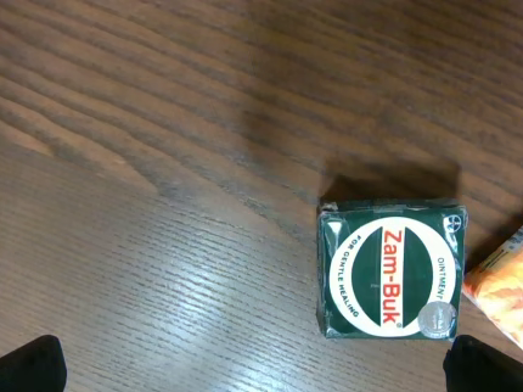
For the green Zam-Buk box located at column 390, row 271, what's the left/right correction for the gripper? Measure in mm. Return JSON. Use signs: + is right. Answer: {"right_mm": 62}
find the forward offset of the green Zam-Buk box located at column 390, row 271 from the fingertips along the gripper's axis
Measure in mm. Return JSON. Answer: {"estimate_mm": 76}
